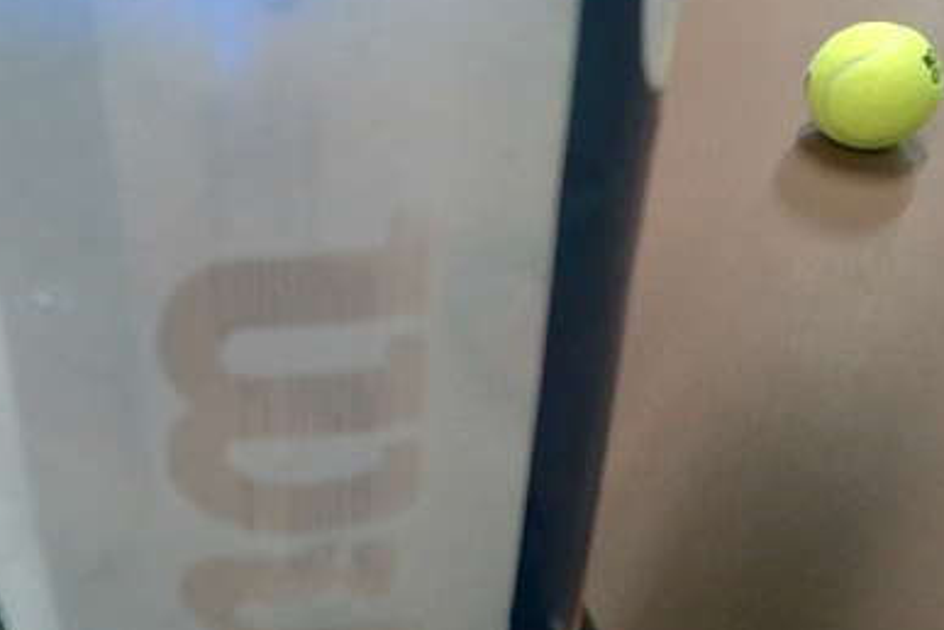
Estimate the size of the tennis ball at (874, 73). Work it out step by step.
Real size ≈ 6.6 cm
Endpoints: (874, 23), (874, 147)
Size in pixels = 147 − 23 = 124 px
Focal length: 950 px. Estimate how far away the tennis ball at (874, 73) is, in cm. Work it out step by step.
Depth = focal length × real size ÷ size in pixels = 950 × 6.6 ÷ 124 = 50.6 cm
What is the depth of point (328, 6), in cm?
6.5
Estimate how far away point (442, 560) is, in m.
0.09
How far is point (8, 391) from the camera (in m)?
0.08
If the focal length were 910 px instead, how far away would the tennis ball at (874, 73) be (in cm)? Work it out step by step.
Depth = focal length × real size ÷ size in pixels = 910 × 6.6 ÷ 124 = 48.4 cm
